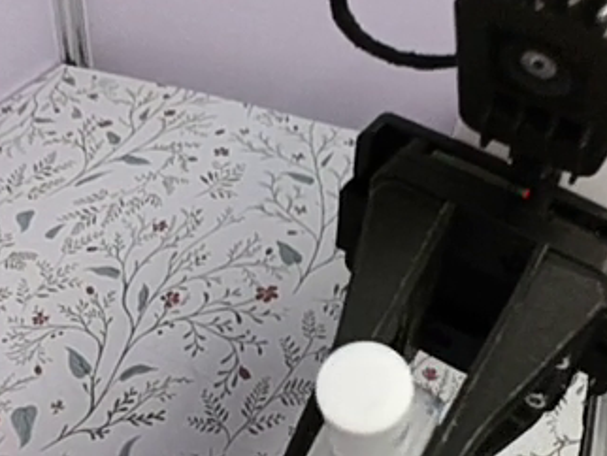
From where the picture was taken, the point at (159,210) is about 58.0 cm away.
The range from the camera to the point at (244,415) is 41.4 cm.
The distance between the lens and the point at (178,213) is 57.5 cm.
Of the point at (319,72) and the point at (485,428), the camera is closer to the point at (485,428).
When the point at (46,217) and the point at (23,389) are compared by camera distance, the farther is the point at (46,217).
